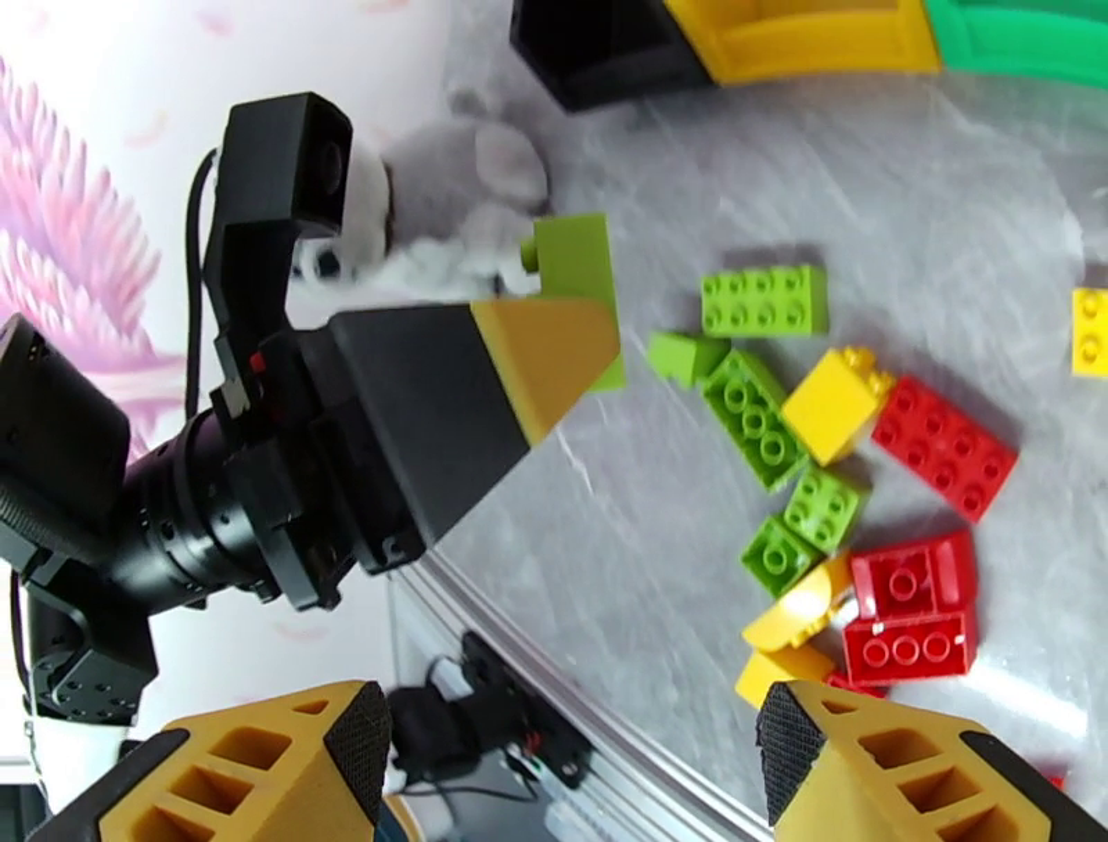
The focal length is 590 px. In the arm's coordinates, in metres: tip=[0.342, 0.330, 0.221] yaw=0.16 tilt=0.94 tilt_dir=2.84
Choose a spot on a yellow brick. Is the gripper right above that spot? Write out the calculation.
Yellow brick: pixel (844, 392)
Going straight down, the gripper lands at: (939, 498)
Gap right in the image ≈ -0.038 m
Gap up in the image ≈ 0.047 m
Image right, in the arm's axes = (cos(yaw), sin(yaw)) = (cos(0.16), sin(0.16)) = (0.987, 0.159)
Image up, in the arm's axes = (-sin(yaw), cos(yaw)) = (-0.159, 0.987)
Move = gap right × image right + gap up × image up = -0.038 × (0.987, 0.159) + 0.047 × (-0.159, 0.987) = (-0.045, 0.040) m
New position = tip + move = (0.342, 0.330) + (-0.045, 0.040) = (0.297, 0.370) m
Distance to move = √((-0.045)² + 0.040²) = 0.060 m
Lined up (within 0.02 m)? 0.060 ≥ 0.02, so no
